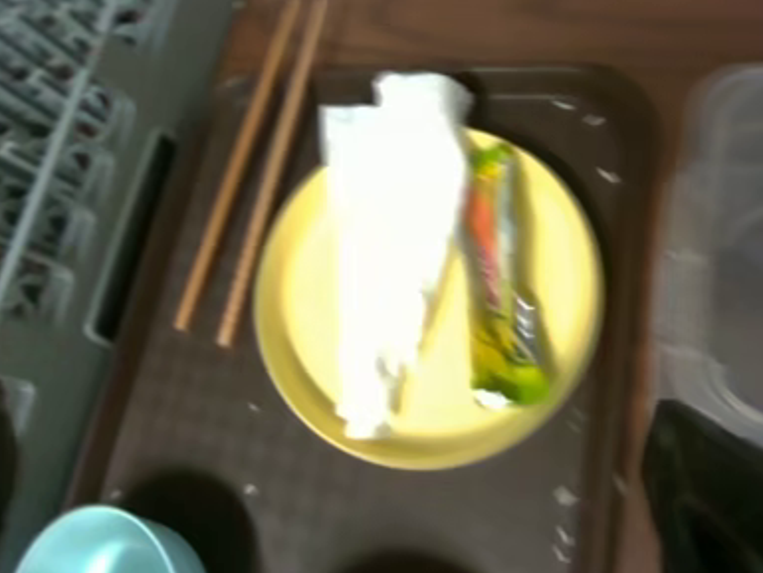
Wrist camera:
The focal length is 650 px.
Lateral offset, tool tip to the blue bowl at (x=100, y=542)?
12.9 cm left

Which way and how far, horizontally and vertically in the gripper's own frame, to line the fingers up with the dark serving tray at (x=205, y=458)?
7.0 cm left / 21.5 cm down

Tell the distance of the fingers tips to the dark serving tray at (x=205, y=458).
roughly 31.1 cm

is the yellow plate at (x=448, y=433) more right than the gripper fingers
yes

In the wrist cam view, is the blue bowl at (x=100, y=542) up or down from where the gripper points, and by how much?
25.1 cm down

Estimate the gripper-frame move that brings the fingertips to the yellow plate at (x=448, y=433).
6.3 cm right / 15.9 cm down / 17.7 cm forward

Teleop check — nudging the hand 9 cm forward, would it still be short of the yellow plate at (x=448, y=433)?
yes

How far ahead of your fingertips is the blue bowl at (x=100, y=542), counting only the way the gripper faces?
roughly 18.5 cm

